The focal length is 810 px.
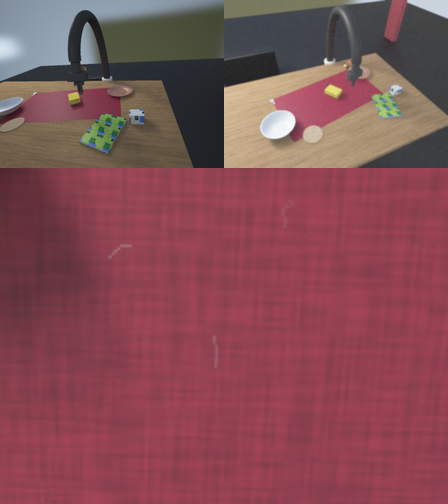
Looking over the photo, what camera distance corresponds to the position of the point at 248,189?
0.193m

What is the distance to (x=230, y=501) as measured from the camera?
208mm

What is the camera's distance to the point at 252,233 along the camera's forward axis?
0.639 feet

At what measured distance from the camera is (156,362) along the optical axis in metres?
0.200
